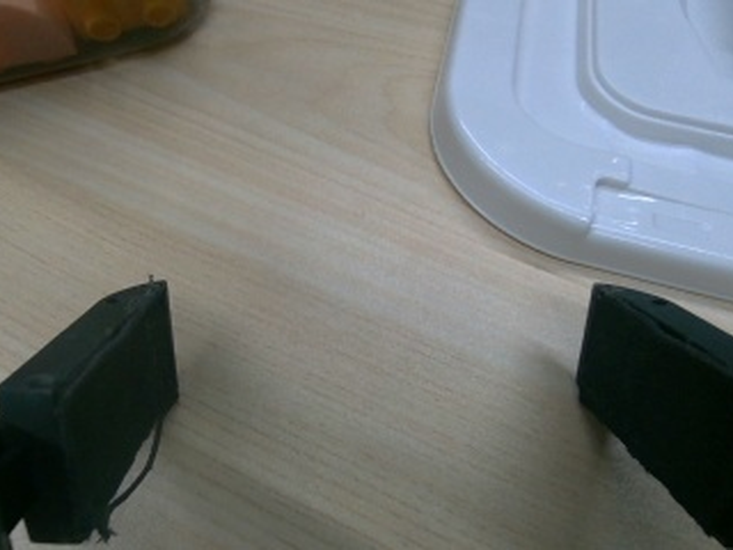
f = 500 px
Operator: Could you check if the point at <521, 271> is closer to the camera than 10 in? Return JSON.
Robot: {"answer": true}
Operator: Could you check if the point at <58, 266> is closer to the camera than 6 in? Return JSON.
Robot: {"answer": true}
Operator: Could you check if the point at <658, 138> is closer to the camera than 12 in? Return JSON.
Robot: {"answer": true}
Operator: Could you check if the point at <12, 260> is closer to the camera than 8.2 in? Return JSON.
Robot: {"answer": true}
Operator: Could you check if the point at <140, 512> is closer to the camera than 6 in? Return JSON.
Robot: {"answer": true}
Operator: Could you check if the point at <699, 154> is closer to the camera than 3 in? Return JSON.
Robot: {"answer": false}
